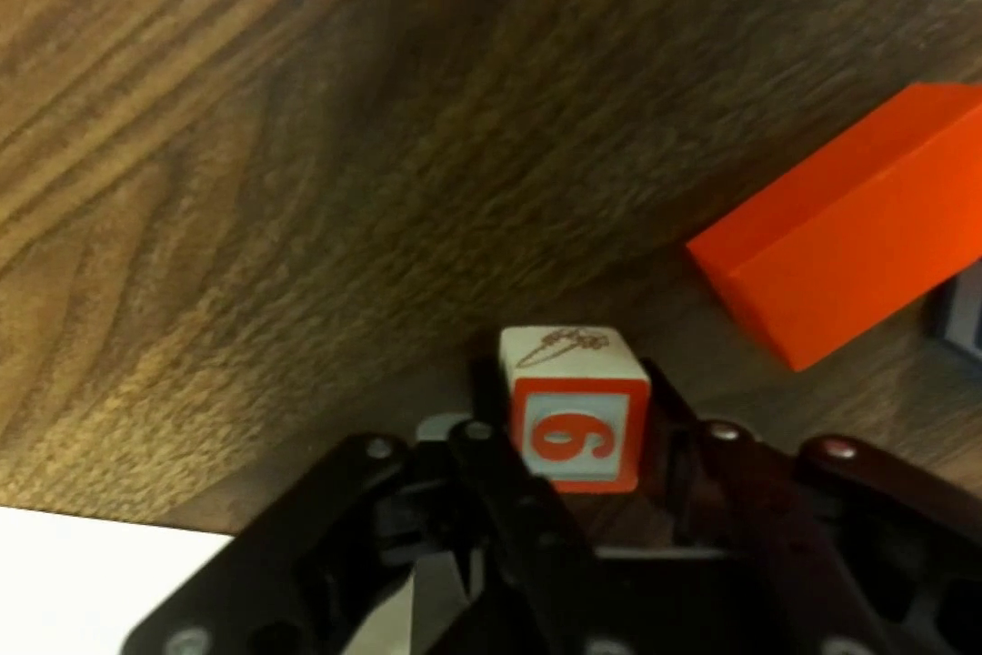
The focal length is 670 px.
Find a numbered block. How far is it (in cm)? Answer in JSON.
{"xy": [577, 380], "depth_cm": 14.5}
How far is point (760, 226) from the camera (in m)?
0.14
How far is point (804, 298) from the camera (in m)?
0.14
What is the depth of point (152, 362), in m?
0.18
